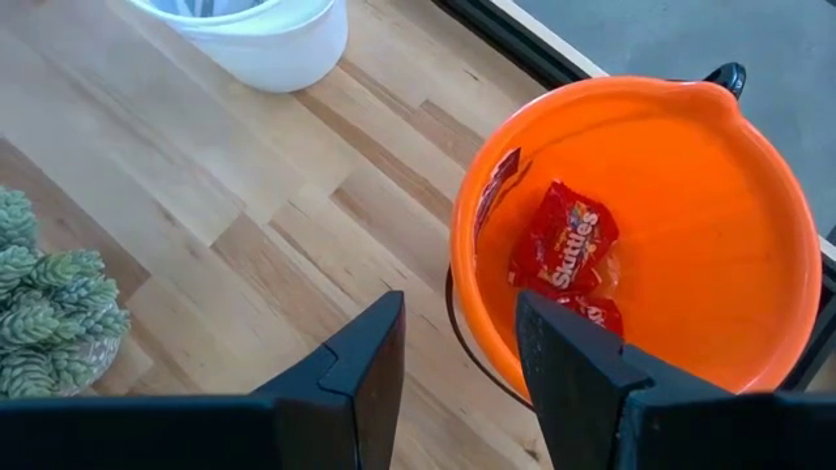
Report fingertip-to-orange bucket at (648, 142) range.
18.0cm
